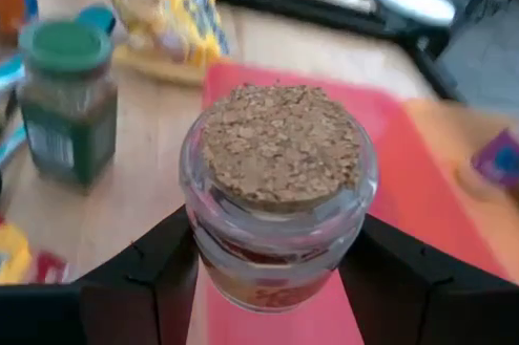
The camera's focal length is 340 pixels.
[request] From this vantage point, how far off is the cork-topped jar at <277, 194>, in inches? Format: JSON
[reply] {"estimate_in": 2.4}
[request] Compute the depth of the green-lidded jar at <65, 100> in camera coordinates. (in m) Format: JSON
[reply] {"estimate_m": 0.181}
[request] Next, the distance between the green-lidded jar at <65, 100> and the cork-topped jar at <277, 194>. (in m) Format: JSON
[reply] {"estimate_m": 0.159}
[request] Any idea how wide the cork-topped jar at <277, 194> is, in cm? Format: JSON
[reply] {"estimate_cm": 4.0}
